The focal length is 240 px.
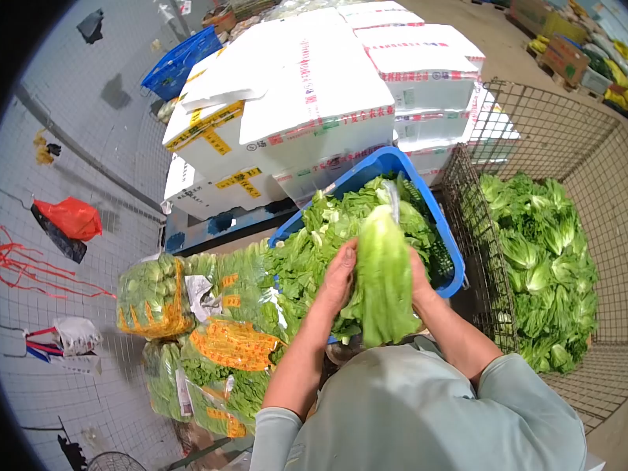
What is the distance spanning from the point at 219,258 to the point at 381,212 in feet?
3.58

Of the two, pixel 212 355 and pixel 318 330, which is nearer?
pixel 318 330

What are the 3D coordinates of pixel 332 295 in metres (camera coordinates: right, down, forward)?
(0.031, 0.103, 0.405)

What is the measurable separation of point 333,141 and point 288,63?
1.413ft

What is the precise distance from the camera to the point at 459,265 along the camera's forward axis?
50.7 cm

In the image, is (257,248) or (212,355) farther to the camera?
(257,248)

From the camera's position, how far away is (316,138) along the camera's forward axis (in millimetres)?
688

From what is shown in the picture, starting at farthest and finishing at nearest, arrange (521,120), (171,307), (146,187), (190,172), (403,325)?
(146,187) → (190,172) → (171,307) → (521,120) → (403,325)

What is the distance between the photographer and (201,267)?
1246mm

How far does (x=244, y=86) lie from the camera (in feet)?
2.47

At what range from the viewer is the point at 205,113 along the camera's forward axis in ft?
2.57

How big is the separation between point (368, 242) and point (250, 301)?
33.29 inches

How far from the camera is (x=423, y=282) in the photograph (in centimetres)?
38.0

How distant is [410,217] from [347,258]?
331mm

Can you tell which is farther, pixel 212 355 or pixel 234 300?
pixel 234 300

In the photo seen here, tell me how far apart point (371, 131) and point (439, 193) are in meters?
0.84

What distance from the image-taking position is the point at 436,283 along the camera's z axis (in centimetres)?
68.7

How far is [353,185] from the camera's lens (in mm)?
797

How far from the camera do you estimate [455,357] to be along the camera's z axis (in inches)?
13.18

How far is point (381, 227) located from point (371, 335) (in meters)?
0.17

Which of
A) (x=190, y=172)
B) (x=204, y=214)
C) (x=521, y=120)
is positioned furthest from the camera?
(x=204, y=214)

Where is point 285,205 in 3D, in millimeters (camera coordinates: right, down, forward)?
(-182, -191, 1522)

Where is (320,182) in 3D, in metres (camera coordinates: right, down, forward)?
(0.024, -0.206, 0.934)
